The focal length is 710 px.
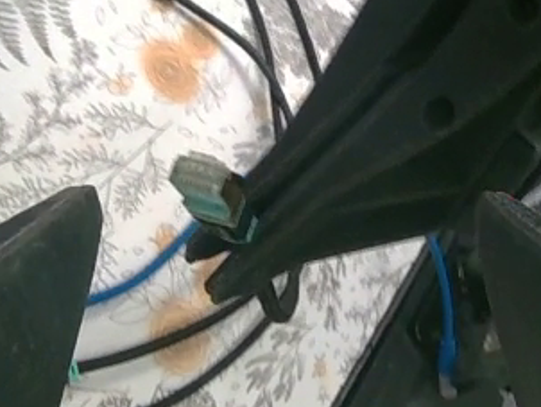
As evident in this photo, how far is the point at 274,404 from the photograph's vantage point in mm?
440

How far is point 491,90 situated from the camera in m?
0.162

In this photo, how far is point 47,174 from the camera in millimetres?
383

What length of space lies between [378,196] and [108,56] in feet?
0.934

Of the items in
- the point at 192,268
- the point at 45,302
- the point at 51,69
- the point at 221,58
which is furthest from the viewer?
the point at 221,58

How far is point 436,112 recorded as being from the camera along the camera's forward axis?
173mm

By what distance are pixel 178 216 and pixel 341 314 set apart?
145 millimetres

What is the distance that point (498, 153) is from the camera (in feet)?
0.630

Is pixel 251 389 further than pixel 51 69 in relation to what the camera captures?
Yes

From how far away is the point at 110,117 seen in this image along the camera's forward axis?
42.0 cm

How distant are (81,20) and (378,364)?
30.9 cm

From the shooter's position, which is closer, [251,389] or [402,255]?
[251,389]

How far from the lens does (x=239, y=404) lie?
423 millimetres

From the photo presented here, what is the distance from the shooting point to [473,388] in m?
0.563

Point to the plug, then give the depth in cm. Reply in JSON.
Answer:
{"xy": [208, 190], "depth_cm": 16.9}

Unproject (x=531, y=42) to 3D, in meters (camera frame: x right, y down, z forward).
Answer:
(0.059, -0.036, 0.153)

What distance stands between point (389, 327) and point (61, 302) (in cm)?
42.5

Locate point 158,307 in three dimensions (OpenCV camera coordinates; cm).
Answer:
(-6.2, 5.7, 40.5)
